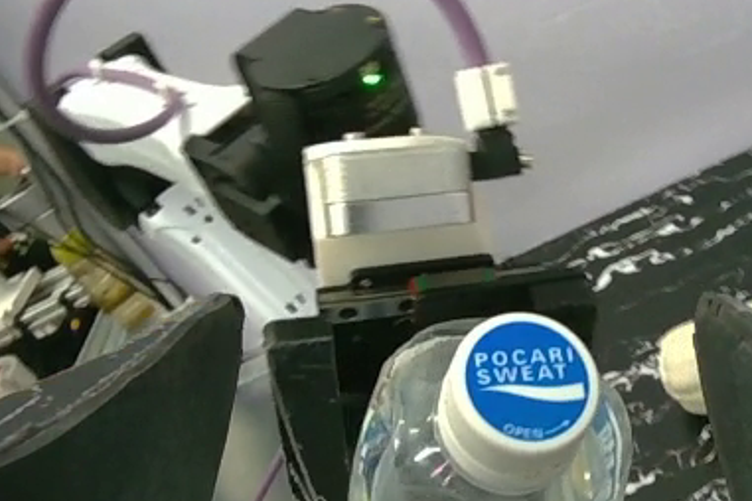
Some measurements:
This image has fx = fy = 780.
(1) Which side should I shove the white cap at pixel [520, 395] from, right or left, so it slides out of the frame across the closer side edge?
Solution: Left.
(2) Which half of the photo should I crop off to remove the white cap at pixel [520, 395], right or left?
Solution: Right.
